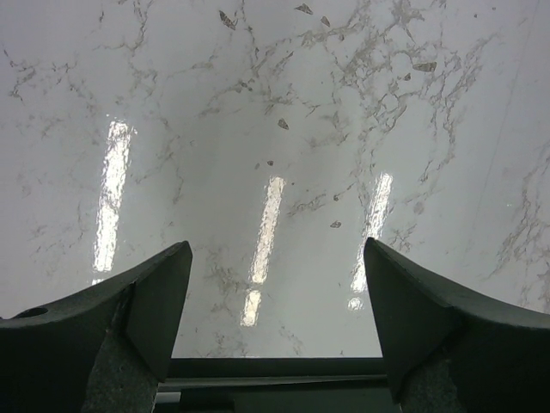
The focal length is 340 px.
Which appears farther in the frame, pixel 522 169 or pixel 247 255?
pixel 522 169

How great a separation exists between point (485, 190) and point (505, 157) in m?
0.04

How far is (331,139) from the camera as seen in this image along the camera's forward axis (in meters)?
0.30

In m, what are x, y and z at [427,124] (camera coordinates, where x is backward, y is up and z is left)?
(-0.323, 0.080, -0.143)

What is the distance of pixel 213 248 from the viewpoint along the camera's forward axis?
28.5 cm

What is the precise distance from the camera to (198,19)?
0.806ft

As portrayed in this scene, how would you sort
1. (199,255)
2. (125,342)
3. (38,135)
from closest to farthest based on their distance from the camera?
(125,342) → (38,135) → (199,255)

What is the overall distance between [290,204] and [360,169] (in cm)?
7.4

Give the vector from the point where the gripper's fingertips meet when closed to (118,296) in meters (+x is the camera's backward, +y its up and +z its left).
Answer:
(0.064, -0.004, 0.040)

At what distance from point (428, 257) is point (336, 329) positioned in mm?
124

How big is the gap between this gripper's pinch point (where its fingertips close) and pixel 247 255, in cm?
15.0

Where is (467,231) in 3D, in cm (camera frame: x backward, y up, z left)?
(-36.7, -2.5, -20.7)

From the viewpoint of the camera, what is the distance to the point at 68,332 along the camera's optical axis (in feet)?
0.21

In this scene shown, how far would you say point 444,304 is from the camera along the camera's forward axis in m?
0.08

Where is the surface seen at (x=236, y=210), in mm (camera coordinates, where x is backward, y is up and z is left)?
(-284, -2, 36)

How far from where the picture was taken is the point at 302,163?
11.53 inches

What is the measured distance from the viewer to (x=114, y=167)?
0.817 ft

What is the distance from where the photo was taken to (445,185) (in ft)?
1.13

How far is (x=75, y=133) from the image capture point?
23.7cm

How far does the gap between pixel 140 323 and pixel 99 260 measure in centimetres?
19.2

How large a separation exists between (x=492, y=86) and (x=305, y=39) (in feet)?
0.68

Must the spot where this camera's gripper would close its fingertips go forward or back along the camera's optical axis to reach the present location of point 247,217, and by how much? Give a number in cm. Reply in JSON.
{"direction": "forward", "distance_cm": 13.9}

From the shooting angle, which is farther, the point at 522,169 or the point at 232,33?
the point at 522,169

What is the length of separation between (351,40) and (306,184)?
0.417 ft

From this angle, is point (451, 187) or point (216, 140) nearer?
point (216, 140)

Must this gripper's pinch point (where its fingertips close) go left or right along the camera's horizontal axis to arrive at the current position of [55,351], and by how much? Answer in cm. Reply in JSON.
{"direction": "left", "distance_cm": 3.9}

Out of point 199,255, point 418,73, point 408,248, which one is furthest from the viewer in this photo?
point 408,248
